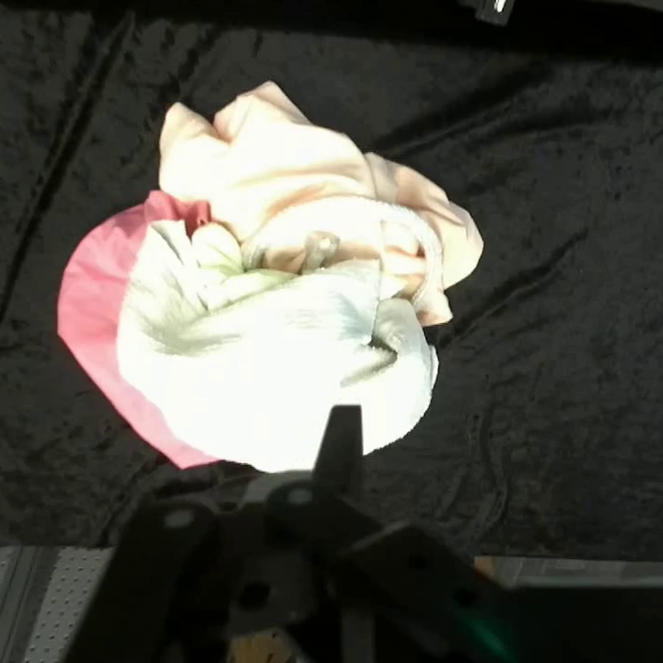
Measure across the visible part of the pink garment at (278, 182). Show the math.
True size ≈ 25.6 cm
Endpoints: (167, 113), (446, 286)
Size in pixels = √((446 - 167)² + (286 - 113)²) = 328 px
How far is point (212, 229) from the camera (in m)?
0.51
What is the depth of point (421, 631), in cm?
8.0
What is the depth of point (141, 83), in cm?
50.1
